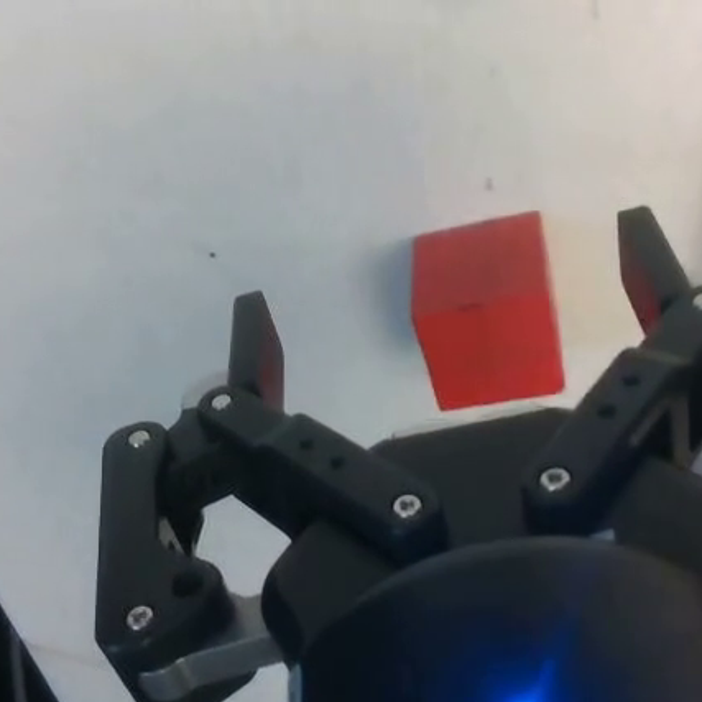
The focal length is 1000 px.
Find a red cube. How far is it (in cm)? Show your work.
Pixel: (480, 291)
Edge pixels: (415, 323), (553, 301)
Span in pixels = sqrt((553 - 415)^2 + (323 - 301)^2) = 140 px
Physical span ≈ 4.8 cm
Distance = focal length * physical span / span in pixels = 1000 * 4.8 / 140 = 34.3 cm
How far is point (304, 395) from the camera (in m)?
0.45
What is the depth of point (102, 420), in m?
0.48
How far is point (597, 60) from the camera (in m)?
0.34
